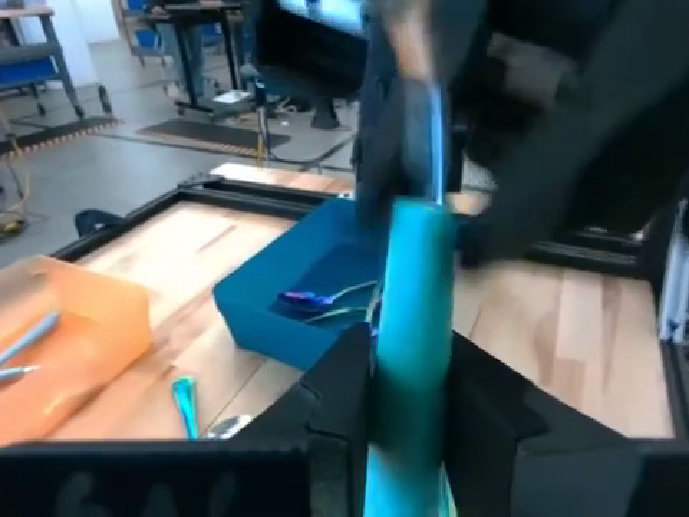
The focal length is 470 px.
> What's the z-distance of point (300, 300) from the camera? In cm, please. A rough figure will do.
53 cm
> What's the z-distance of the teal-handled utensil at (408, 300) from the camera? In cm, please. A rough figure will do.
8 cm
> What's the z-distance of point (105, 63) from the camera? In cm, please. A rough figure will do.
532 cm
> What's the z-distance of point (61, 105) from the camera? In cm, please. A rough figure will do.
459 cm
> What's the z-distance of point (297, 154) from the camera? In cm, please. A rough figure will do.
346 cm
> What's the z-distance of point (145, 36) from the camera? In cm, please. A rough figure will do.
523 cm
